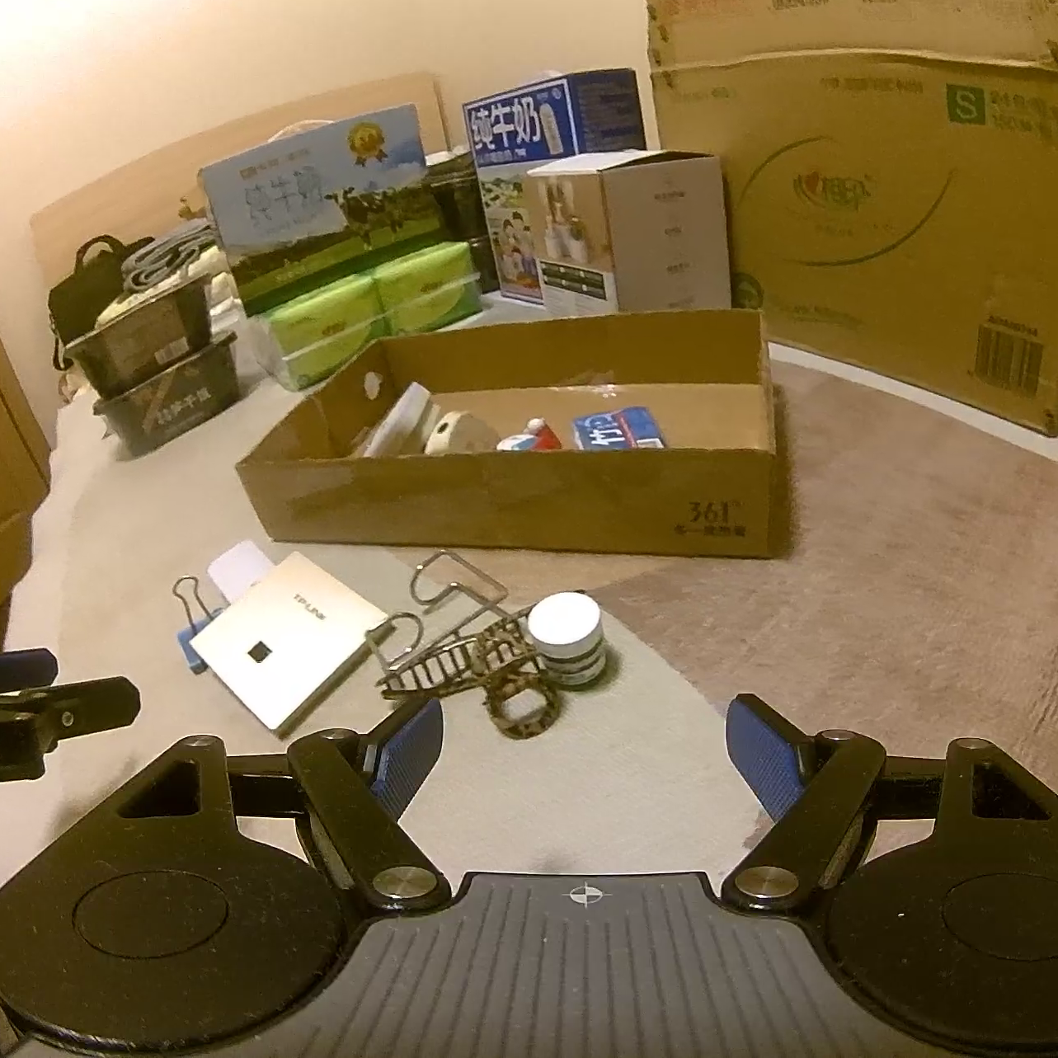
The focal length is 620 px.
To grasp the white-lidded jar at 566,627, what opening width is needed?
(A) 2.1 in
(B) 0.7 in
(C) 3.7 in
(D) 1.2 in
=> (D) 1.2 in
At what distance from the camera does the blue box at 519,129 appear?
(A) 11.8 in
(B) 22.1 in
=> (B) 22.1 in
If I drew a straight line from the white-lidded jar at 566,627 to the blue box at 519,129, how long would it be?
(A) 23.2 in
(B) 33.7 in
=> (A) 23.2 in
